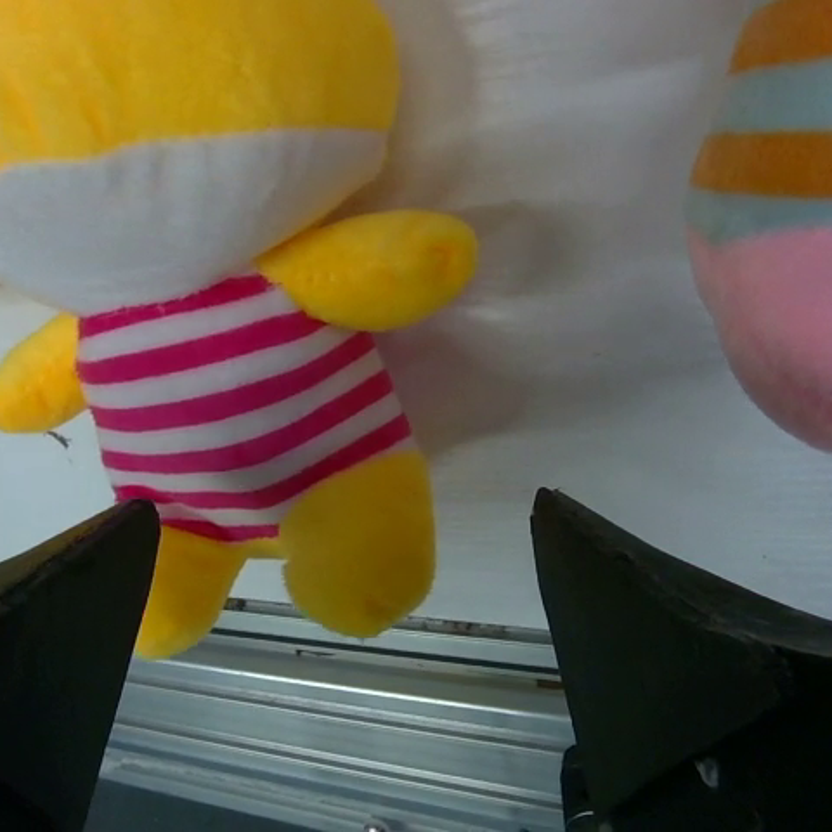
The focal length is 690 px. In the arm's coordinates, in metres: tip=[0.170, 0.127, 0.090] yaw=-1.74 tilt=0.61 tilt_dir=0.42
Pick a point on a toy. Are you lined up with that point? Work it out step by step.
Toy: pixel (805, 182)
Spot straight below the gripper: (351, 499)
Error right in the image ≈ 0.075 m
Error up in the image ≈ 0.068 m
Image right, in the arm's axes = (cos(yaw), sin(yaw)) = (cos(-1.74), sin(-1.74)) = (-0.168, -0.986)
Image up, in the arm's axes = (-sin(yaw), cos(yaw)) = (0.986, -0.168)
Move = error right × image right + error up × image up = 0.075 × (-0.168, -0.986) + 0.068 × (0.986, -0.168) = (0.054, -0.085) m
Target = tip + move = (0.170, 0.127) + (0.054, -0.085) = (0.224, 0.042) m
Distance to move = √(0.054² + (-0.085)²) = 0.101 m
Lined up (within 0.02 m)? 0.101 ≥ 0.02, so no
